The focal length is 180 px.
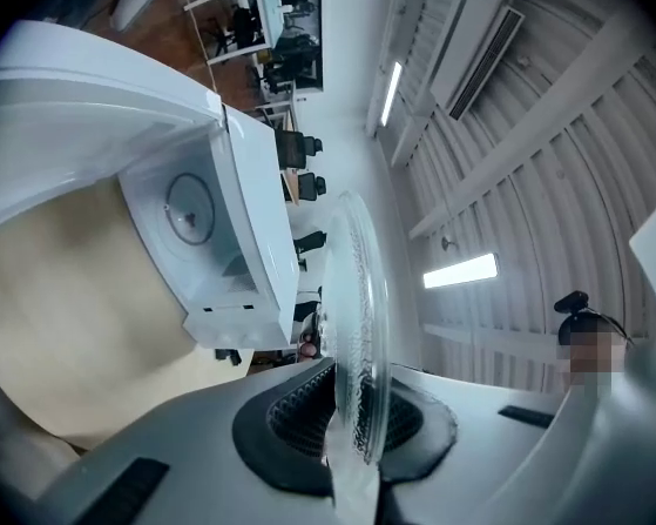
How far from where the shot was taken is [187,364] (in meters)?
0.33

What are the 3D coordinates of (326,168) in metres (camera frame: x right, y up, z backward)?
(-0.039, 1.982, -3.525)

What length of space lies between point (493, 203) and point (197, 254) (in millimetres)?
2530

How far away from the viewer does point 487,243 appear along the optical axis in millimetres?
1655

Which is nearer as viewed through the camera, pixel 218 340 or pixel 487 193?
pixel 218 340

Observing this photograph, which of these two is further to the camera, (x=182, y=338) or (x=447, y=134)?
(x=447, y=134)

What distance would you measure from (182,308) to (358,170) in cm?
388.5

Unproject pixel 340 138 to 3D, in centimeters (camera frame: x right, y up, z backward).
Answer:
(26.8, 290.3, -368.3)

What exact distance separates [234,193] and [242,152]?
0.205 feet

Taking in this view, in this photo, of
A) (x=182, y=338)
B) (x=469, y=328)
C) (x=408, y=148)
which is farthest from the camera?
(x=408, y=148)

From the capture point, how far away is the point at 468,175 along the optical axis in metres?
1.52

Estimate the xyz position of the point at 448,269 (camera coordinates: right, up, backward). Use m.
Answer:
(1.294, -0.063, -1.666)

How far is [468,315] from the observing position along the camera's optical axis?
201.6 centimetres

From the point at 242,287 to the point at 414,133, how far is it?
3722 millimetres

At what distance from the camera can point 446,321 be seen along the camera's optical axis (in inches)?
100.49

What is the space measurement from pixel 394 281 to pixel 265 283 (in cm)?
303.3

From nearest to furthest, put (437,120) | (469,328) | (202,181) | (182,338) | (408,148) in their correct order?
(182,338) → (202,181) → (469,328) → (437,120) → (408,148)

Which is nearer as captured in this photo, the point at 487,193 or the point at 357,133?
the point at 487,193

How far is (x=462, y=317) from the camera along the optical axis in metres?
2.14

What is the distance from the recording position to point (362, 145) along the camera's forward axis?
143.28 inches

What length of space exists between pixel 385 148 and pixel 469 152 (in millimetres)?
2309

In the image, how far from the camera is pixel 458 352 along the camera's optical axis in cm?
220.6

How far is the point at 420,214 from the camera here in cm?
319.6
